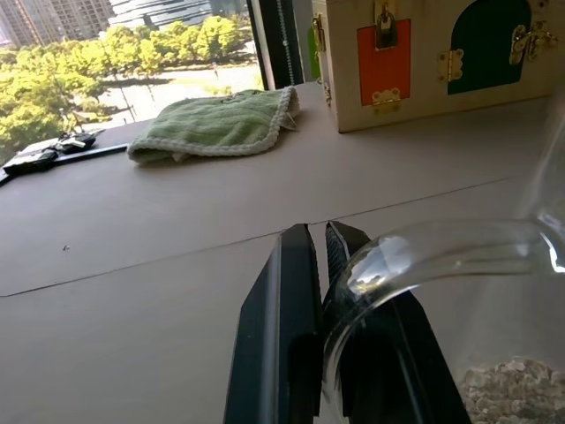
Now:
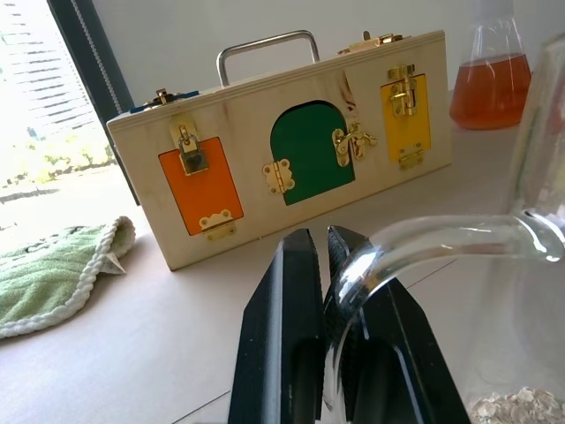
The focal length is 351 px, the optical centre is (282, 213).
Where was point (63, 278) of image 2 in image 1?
[260, 122]
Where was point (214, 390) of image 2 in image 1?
[391, 200]
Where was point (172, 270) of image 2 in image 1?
[340, 132]
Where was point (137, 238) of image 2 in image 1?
[301, 108]
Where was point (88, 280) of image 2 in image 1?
[276, 128]
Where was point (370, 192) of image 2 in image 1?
[530, 95]
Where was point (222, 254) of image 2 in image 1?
[382, 127]
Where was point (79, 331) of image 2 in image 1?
[274, 159]
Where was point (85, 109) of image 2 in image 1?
out of view
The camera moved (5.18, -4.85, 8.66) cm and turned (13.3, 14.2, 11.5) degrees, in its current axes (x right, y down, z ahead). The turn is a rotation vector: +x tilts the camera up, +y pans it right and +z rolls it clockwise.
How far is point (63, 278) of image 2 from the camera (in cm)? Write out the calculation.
In image 1: (260, 122)
Lens distortion: small
With the camera's turn undone = (260, 122) rotated by (-13.3, -14.2, -11.5) degrees = (161, 218)
Shift in x = 161 − 63 = 98 px
Pixels from centre = 161 − 282 = -121 px
Depth = (focal length × move right − pixels from centre × move ahead) ÷ shift = (351 × 5.18 − (-121) × 8.66) ÷ 98 = (1818.18 − (-1047.86)) ÷ 98 = 2866.04 ÷ 98 = 29.2 cm
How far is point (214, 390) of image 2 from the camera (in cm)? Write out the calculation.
In image 1: (391, 200)
Lens distortion: small
With the camera's turn undone = (391, 200) rotated by (-13.3, -14.2, -11.5) degrees = (305, 269)
Shift in y = 269 − 390 = -121 px
Pixels from centre = 269 − 213 = 56 px
Depth = (focal length × move down − pixels from centre × move ahead) ÷ shift = (351 × (-4.85) − 56 × 8.66) ÷ (-121) = (-1702.35 − 484.96) ÷ (-121) = -2187.31 ÷ (-121) = 18.1 cm
